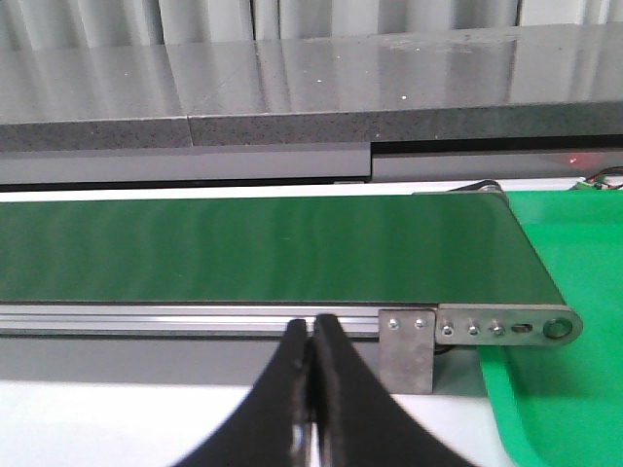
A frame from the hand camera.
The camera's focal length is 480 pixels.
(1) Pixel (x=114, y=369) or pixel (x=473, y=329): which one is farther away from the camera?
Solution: pixel (x=114, y=369)
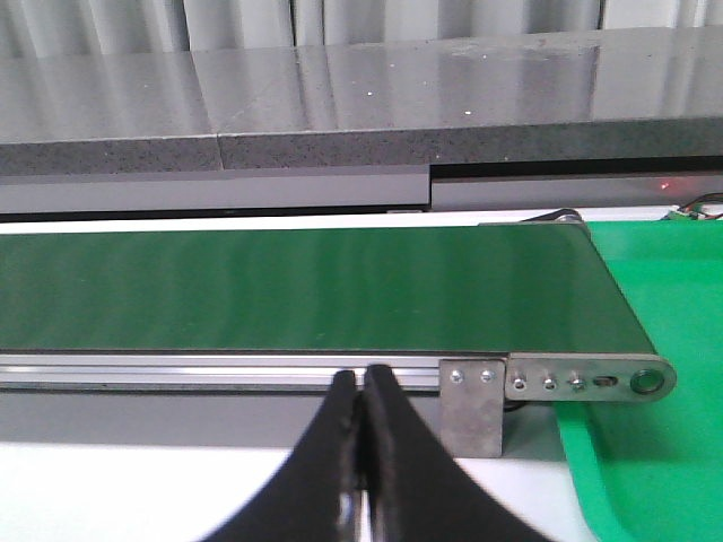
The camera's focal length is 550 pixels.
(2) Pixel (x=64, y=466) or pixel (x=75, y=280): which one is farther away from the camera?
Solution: pixel (x=75, y=280)
